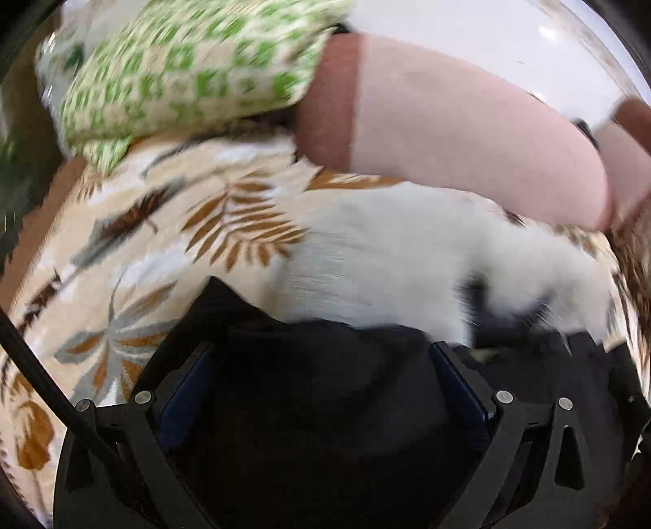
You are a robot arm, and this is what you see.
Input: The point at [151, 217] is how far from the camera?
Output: Along the camera's viewing axis, the point at [151, 217] is 9.3 inches out.
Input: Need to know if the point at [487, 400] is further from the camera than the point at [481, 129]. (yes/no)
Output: no
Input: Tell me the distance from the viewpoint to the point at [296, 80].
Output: The point at [296, 80] is at a depth of 8.7 inches.
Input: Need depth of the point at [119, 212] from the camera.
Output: In camera coordinates, the point at [119, 212] has a depth of 9.2 inches.
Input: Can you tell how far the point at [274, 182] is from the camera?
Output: The distance between the lens and the point at [274, 182] is 11.4 inches.
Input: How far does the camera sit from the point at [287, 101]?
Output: From the lens, the point at [287, 101] is about 9.3 inches away.
